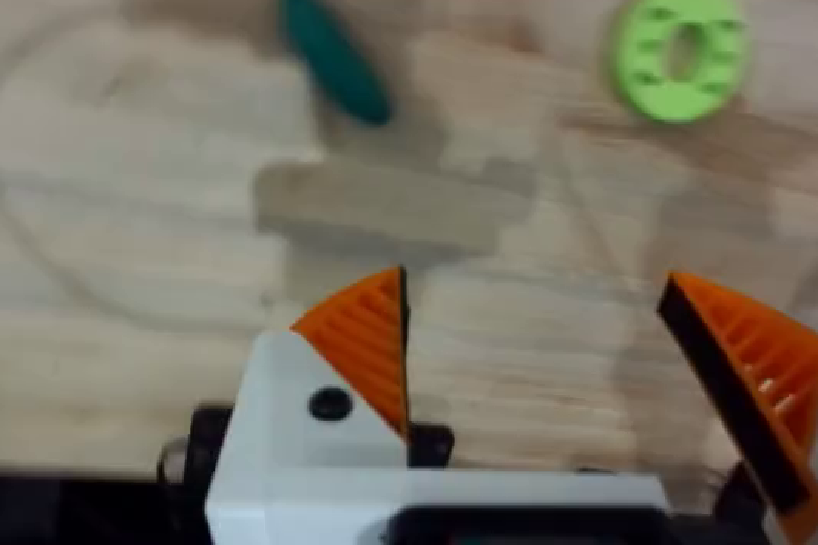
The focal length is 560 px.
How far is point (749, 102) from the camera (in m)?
0.42
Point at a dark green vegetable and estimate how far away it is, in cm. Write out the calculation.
Location: (332, 56)
Endpoints: (312, 74), (353, 44)
Span in the image = √((353 - 312)² + (74 - 44)²) = 51 px
Real span ≈ 3.1 cm
Distance = focal length · real span / span in the image = 560 · 3.1 / 51 = 34.0 cm
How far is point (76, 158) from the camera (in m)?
0.34
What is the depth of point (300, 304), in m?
0.39
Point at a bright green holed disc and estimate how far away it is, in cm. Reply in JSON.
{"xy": [679, 53], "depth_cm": 38.8}
